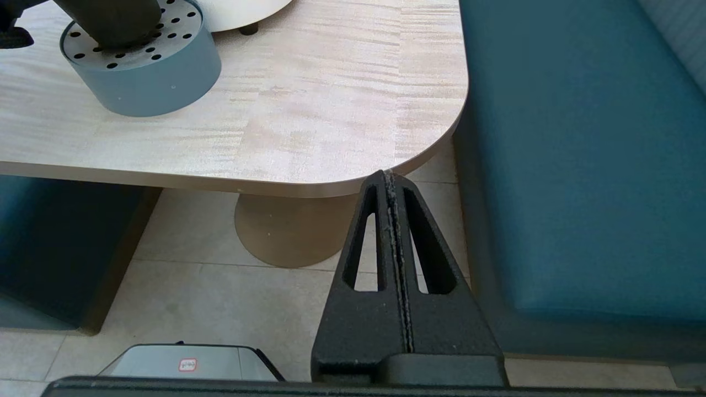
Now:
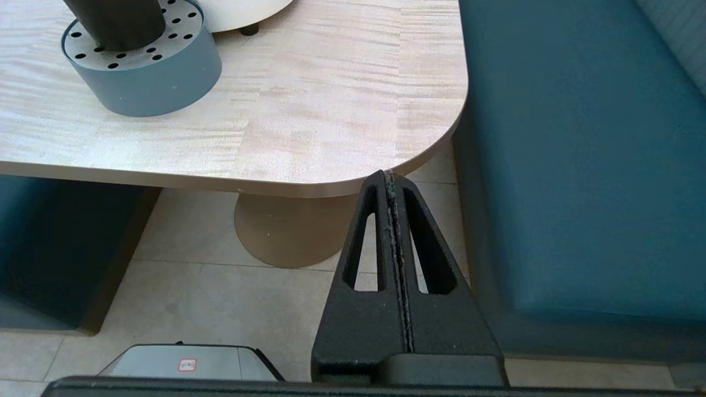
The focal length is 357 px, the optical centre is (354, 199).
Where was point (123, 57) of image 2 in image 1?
[122, 56]
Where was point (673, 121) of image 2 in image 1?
[674, 120]
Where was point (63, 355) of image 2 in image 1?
[63, 355]
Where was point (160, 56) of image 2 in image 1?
[159, 56]
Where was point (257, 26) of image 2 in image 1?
[256, 26]
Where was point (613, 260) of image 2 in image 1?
[613, 260]
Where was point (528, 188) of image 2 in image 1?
[528, 188]
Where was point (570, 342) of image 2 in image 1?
[571, 342]
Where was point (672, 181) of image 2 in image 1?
[673, 180]
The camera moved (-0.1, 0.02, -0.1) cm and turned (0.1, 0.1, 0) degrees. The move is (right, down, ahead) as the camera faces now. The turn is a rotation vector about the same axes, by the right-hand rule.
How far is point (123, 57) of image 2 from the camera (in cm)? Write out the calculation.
In image 1: (122, 56)
Lens distortion: small
Without the rotation = (122, 56) rotated by (-0.1, -0.1, 0) degrees = (121, 57)
Shift in x = 121 - 123 = -2 px, too small to triangulate
Depth ≈ 29.8 cm
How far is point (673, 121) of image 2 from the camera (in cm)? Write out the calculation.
In image 1: (674, 120)
Lens distortion: small
Without the rotation = (674, 120) rotated by (-0.1, -0.1, 0) degrees = (673, 121)
Shift in x = 673 - 673 = 0 px, too small to triangulate
Depth ≈ 72.0 cm
